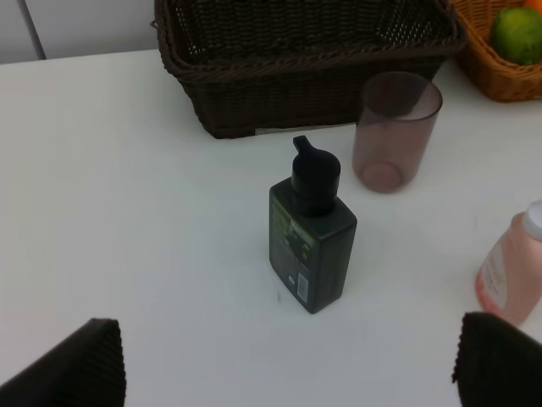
**Question:** Quick one: depth of the black pump bottle @ (312,245)? Round it.
**Answer:** 13 in

**Question:** In terms of distance from the camera, by what margin does the point at (109,82) exceed the point at (521,269)? Round it.
**Answer:** 9 in

**Question:** Would the point at (81,147) be farther from the viewpoint than the point at (187,389)? Write 1 for yes and 0 for no.
**Answer:** 1

**Question:** What depth would a depth sensor at the camera report for the point at (342,20)? Round it.
**Answer:** 25 in

**Question:** Does the point at (159,144) sit beyond the 40 in mark from the camera? Write 1 for yes and 0 for no.
**Answer:** 0

